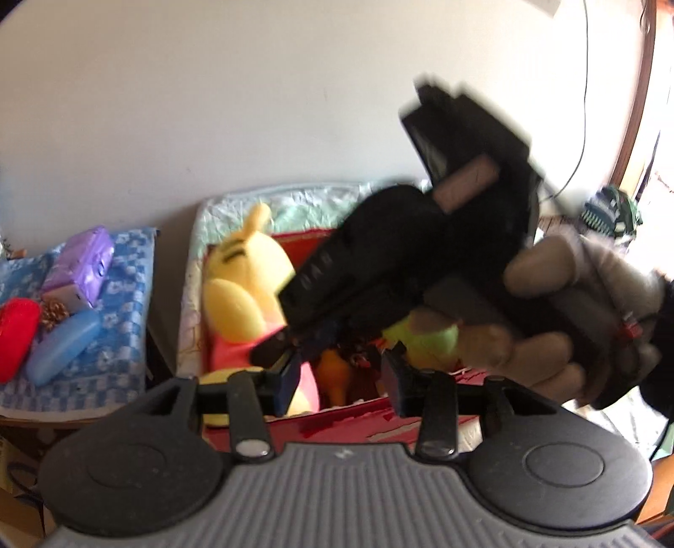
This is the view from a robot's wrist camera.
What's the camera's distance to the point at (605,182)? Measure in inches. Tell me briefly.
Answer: The estimated depth of the point at (605,182) from the camera is 40.4in.
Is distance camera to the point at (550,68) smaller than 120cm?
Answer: yep
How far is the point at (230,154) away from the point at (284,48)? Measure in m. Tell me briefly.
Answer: distance from the point at (230,154) to the point at (284,48) is roughly 0.246m
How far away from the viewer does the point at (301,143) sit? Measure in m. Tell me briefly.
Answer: Seen from the camera, the point at (301,143) lies at a depth of 0.617m.
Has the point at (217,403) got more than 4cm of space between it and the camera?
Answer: yep
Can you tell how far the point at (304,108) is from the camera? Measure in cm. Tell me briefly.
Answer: From where the picture was taken, the point at (304,108) is about 57.1cm away.
